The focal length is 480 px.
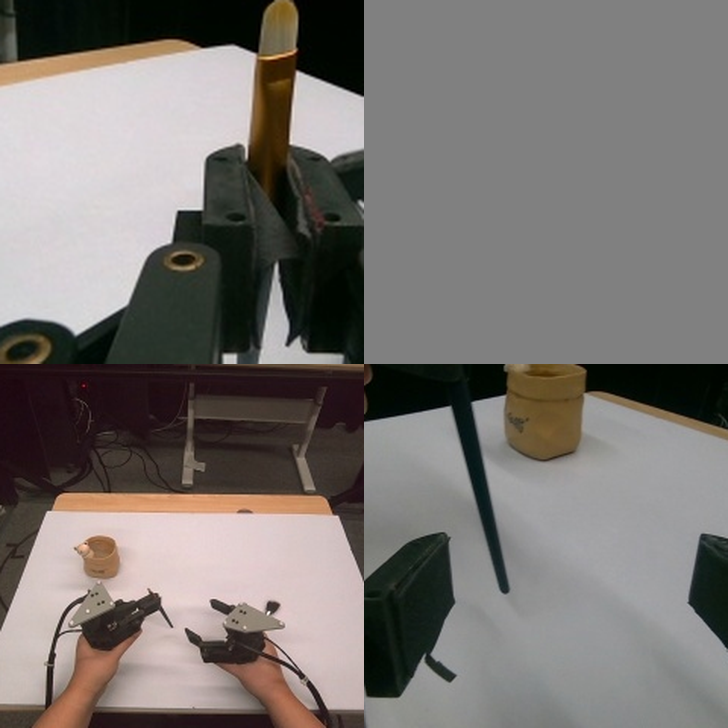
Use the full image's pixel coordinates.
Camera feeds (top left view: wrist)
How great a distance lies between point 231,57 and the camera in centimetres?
59.9

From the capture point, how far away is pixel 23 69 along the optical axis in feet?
1.726

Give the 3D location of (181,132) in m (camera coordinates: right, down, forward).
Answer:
(0.000, -0.042, 0.402)

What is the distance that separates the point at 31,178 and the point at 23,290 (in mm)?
99

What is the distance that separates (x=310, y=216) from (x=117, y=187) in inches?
9.82

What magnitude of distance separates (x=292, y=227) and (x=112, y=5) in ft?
7.969

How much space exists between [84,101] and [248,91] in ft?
0.589

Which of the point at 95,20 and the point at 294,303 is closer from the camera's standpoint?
the point at 294,303

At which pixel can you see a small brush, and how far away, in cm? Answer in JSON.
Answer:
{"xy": [273, 117], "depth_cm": 10.0}

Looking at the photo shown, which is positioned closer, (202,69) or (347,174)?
(347,174)

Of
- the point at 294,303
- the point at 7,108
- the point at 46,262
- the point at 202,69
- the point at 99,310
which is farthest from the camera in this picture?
the point at 202,69

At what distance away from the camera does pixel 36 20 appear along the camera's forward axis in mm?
2030

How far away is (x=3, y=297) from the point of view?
232mm

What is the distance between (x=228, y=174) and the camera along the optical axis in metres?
0.098

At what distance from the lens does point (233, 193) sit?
0.089 metres

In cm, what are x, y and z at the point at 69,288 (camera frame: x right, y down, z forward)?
(-5.5, 5.3, 24.2)

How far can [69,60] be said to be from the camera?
1.880 ft

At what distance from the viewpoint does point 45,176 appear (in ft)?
1.059
